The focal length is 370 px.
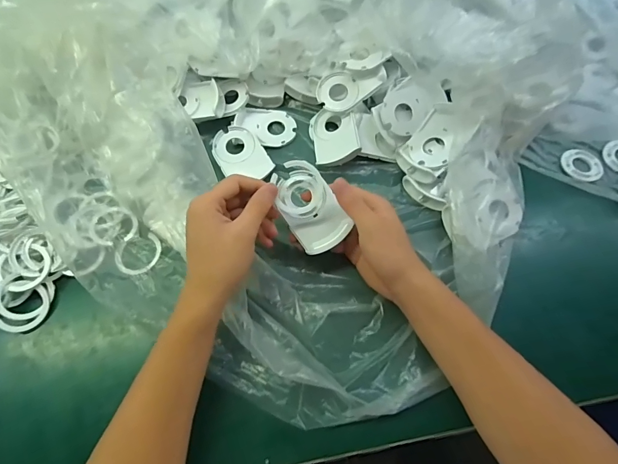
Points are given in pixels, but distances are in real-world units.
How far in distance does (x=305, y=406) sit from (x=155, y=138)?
1.013ft

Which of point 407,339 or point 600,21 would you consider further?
point 600,21

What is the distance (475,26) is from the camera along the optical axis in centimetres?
40.8

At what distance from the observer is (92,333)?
1.258ft

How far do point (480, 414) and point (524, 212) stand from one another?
0.735 feet

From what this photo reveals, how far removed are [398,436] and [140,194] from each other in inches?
13.85

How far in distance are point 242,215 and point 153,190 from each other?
0.144 m

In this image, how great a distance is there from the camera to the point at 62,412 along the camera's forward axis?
35.5cm

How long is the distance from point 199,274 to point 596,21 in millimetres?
586

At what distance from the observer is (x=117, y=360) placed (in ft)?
1.215

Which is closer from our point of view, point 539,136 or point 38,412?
point 38,412

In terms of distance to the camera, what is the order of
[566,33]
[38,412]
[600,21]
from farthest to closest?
[600,21] > [566,33] > [38,412]

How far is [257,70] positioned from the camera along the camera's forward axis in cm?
49.0

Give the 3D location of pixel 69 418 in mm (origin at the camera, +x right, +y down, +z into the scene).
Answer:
(-224, 172, 353)

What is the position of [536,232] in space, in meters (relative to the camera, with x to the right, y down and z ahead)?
(0.250, -0.002, 0.419)

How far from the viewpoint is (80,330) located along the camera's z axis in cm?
38.6

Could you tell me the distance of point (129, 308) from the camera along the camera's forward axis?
367mm

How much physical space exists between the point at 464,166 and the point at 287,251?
8.39 inches

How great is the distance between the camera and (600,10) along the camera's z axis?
472 millimetres

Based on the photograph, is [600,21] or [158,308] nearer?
[158,308]

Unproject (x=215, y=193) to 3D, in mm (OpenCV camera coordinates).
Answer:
(-85, -35, 325)

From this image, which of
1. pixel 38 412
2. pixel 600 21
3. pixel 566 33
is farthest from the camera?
pixel 600 21

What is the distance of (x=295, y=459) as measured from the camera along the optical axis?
340 millimetres
